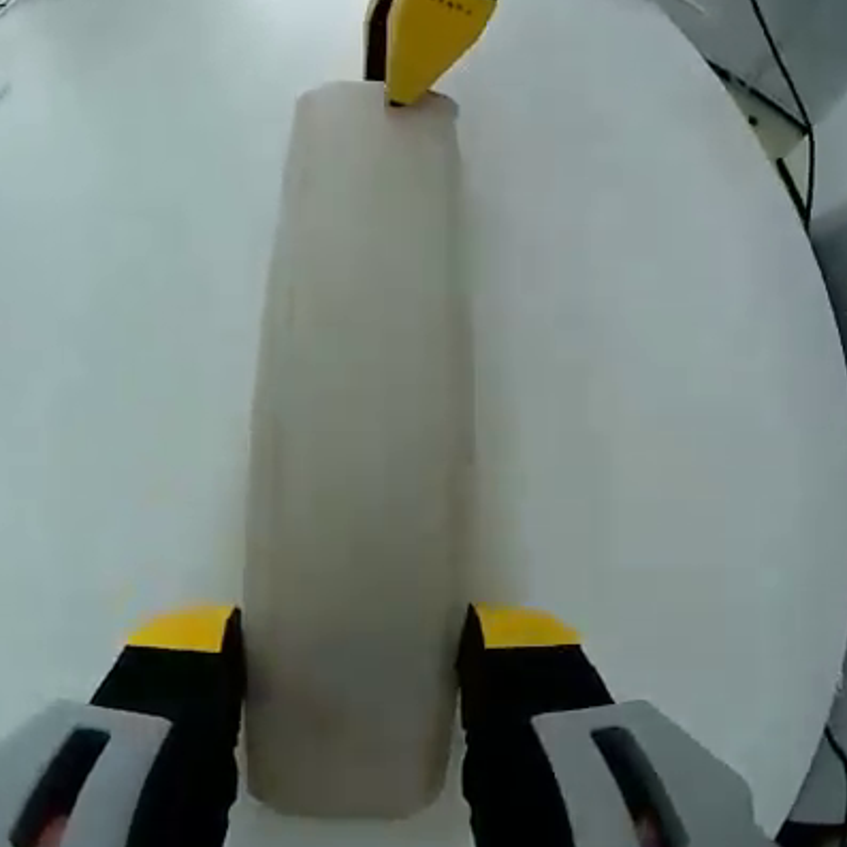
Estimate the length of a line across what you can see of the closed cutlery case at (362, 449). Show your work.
Actual span: about 5.2 cm
Endpoints: (251, 443), (472, 456)
Span in the image = sqrt((472 - 251)^2 + (456 - 443)^2) = 221 px
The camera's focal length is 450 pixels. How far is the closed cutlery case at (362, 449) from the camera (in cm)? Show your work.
Distance = focal length * actual span / span in the image = 450 * 5.2 / 221 = 10.6 cm
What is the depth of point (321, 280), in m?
0.106
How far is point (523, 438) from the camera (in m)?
0.140
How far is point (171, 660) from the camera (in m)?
0.077
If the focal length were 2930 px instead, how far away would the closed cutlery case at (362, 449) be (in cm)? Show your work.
Distance = focal length * actual span / span in the image = 2930 * 5.2 / 221 = 68.9 cm
